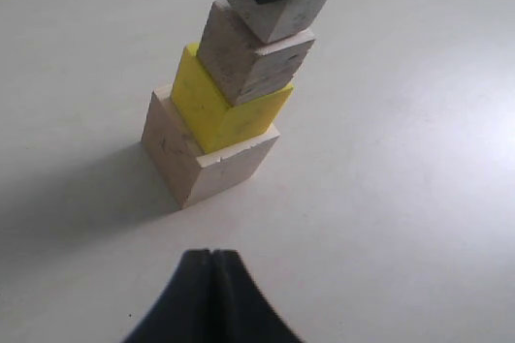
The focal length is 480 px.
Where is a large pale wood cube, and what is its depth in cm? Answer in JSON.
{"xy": [275, 20], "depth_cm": 27.1}
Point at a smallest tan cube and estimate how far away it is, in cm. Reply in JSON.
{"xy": [196, 175], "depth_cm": 37.3}
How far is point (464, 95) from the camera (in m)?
0.60
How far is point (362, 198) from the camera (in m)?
0.48
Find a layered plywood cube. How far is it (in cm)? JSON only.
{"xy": [247, 68], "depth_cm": 29.0}
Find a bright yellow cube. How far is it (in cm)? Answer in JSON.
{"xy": [219, 124], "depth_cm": 33.5}
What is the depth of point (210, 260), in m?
0.11
